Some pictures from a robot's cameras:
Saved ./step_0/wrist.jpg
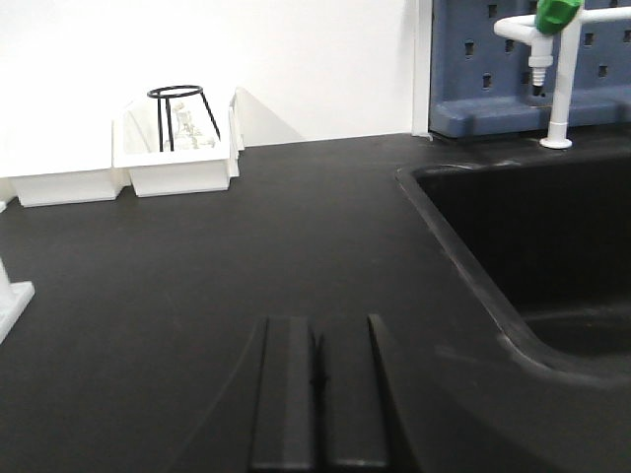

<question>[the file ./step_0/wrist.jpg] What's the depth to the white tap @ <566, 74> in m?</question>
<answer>0.727</answer>
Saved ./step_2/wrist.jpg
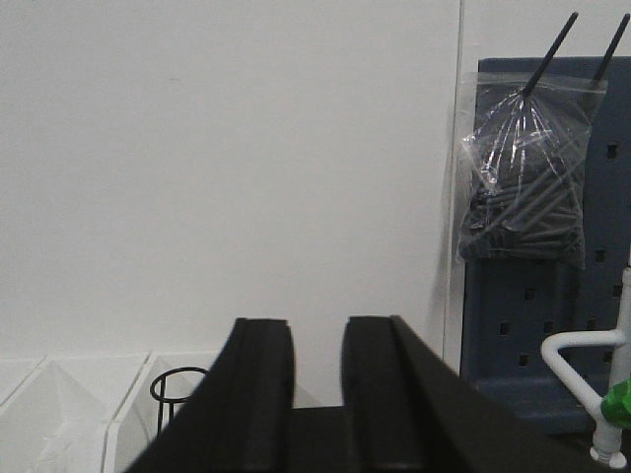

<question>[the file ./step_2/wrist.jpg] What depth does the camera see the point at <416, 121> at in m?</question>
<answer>0.728</answer>
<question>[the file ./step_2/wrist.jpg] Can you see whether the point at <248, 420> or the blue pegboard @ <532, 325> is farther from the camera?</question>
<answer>blue pegboard @ <532, 325></answer>
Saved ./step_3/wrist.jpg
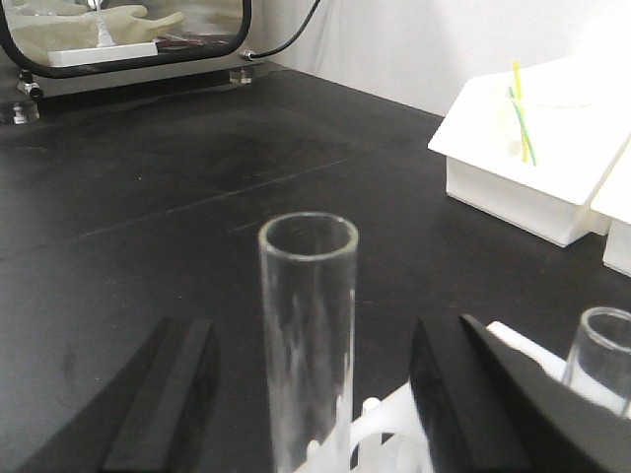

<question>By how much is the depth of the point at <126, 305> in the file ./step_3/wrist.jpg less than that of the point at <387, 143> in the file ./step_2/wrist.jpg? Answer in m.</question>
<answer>0.363</answer>
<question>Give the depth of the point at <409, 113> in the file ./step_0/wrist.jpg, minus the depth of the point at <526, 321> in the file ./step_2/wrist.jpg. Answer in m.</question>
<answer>0.127</answer>
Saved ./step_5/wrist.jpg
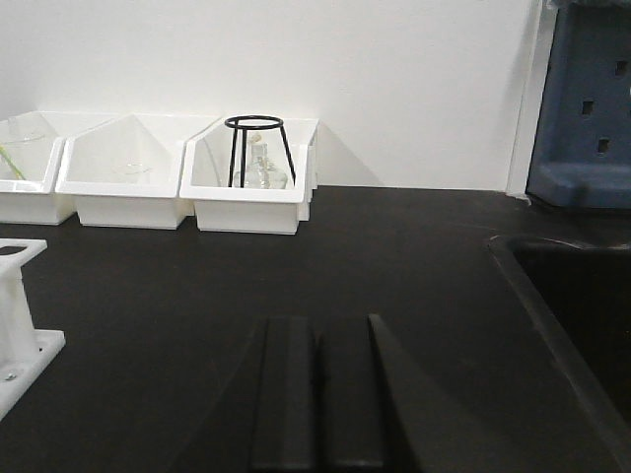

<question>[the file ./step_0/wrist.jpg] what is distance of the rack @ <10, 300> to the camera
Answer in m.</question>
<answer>0.443</answer>
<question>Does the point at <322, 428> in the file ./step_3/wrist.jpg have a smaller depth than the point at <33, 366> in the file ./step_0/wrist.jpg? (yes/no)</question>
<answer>yes</answer>
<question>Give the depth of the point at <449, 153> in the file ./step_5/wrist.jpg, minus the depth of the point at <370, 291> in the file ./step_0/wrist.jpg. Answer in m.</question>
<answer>0.353</answer>
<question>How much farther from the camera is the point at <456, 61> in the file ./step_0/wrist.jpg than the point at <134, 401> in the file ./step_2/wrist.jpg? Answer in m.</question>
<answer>0.173</answer>
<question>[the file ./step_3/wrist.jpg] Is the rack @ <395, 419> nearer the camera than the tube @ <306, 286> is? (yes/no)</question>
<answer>no</answer>
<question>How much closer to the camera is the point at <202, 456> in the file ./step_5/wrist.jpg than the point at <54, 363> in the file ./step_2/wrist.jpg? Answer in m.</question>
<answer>0.697</answer>
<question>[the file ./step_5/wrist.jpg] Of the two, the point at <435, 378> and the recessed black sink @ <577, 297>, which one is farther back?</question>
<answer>recessed black sink @ <577, 297></answer>
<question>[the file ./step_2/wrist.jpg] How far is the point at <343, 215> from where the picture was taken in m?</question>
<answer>0.753</answer>
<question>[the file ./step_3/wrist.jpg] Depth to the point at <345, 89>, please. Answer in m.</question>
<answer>0.932</answer>
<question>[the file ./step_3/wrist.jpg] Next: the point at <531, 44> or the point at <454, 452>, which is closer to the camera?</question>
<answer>point at <454, 452></answer>
